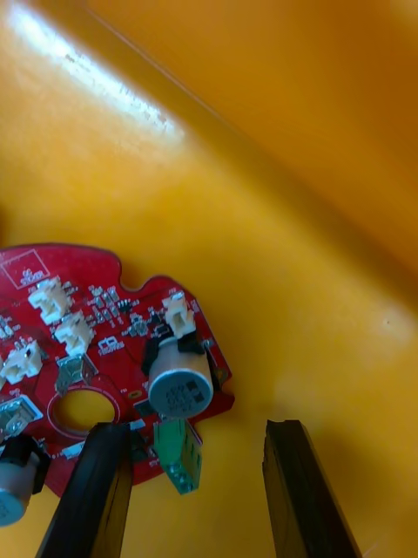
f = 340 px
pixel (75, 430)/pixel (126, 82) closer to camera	pixel (126, 82)
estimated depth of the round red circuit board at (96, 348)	3.7 inches
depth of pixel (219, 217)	3.8 inches
